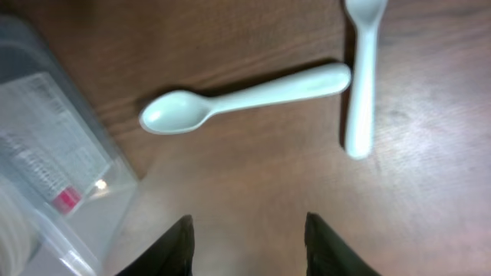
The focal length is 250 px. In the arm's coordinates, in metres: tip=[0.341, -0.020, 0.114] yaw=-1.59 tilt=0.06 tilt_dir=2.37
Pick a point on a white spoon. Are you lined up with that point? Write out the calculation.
White spoon: pixel (178, 112)
Where the gripper would land: (249, 112)
Gap right in the picture ~ -0.058 m
Gap up in the picture ~ 0.000 m
Picture right, in the arm's axes = (cos(yaw), sin(yaw)) = (cos(-1.59), sin(-1.59)) = (-0.019, -1.000)
Picture up, in the arm's axes = (-sin(yaw), cos(yaw)) = (1.000, -0.019)
Move = gap right * picture right + gap up * picture up = -0.058 * (-0.019, -1.000) + 0.000 * (1.000, -0.019) = (0.001, 0.058) m
Target = tip + move = (0.341, -0.020) + (0.001, 0.058) = (0.342, 0.038) m
Distance to move = sqrt(0.001**2 + 0.058**2) = 0.058 m
Lined up (within 0.02 m)? 0.058 >= 0.02, so no
